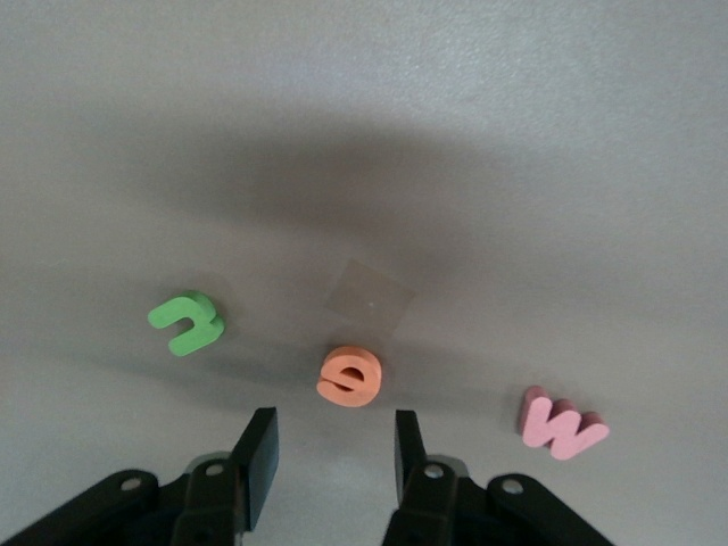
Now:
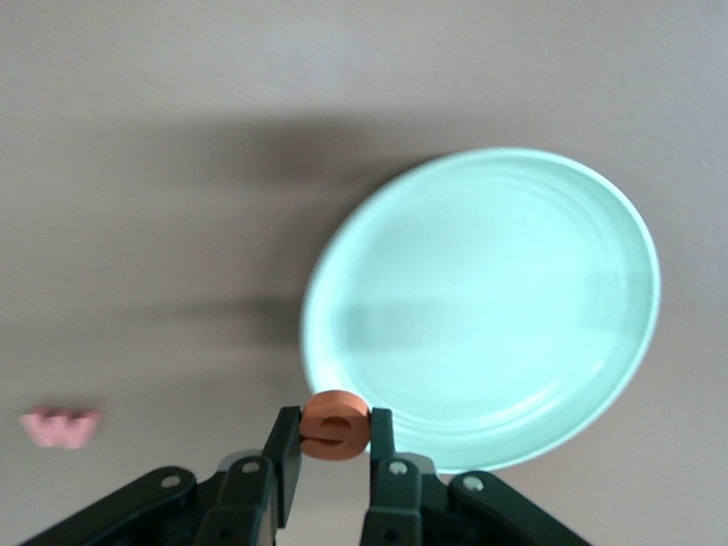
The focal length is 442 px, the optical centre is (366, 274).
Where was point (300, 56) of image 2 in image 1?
out of view
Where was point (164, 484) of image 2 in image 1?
on the gripper
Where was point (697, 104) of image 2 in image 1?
out of view
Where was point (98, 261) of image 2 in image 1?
out of view
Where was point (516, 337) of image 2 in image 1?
out of view
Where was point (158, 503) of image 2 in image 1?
on the gripper
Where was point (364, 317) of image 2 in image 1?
out of view
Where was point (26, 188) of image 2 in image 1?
out of view
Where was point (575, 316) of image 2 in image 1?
out of view
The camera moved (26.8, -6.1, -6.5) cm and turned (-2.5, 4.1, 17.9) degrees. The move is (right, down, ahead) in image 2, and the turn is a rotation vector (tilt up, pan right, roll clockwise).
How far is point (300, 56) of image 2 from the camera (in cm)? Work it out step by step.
In image 1: out of view, so can't triangulate
Estimated depth ≈ 20.4 cm
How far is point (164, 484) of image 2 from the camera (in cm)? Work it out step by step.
In image 1: it moves with the camera, so can't triangulate
Estimated depth ≈ 10.8 cm
